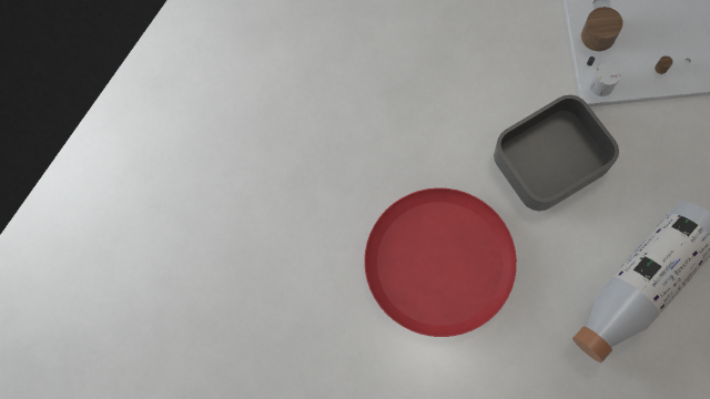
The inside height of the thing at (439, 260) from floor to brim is 11 mm.
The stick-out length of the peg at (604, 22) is 26 mm.
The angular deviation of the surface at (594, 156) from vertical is 90°.
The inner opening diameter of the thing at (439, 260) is 134 mm.
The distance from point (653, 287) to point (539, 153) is 160 mm.
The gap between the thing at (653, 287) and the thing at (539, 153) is 62 mm.
